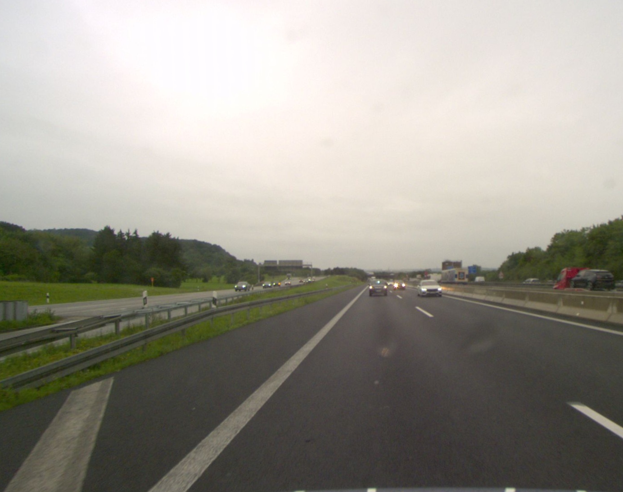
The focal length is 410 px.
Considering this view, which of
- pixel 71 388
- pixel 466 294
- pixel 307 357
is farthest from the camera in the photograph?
pixel 466 294

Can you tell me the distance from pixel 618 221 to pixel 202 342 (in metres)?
86.5

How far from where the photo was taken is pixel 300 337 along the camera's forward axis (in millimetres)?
12359

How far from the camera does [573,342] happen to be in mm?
8953

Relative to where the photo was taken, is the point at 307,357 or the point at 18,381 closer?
the point at 18,381

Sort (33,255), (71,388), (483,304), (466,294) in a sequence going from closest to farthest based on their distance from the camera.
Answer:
1. (71,388)
2. (483,304)
3. (466,294)
4. (33,255)

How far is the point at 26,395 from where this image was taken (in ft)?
22.2

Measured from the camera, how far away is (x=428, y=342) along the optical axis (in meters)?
10.1

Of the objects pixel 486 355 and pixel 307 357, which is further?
pixel 307 357

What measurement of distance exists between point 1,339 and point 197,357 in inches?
345

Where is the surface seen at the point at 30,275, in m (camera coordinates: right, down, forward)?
(-50.19, 5.95, 83.97)

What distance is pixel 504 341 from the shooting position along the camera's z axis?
9.56 m

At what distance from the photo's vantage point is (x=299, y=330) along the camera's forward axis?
14.2 meters

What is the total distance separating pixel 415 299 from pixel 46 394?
26.7 metres

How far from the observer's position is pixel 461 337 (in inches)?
423

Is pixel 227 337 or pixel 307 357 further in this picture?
pixel 227 337

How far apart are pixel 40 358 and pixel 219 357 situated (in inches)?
148

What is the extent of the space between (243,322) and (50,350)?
7648mm

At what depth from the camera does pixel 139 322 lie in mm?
14909

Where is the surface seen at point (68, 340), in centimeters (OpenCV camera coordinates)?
(-518, 213, 976)

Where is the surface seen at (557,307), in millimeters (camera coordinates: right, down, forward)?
(9814, 2382, 14742)

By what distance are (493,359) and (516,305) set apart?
1346cm

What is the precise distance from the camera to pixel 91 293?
5193 centimetres
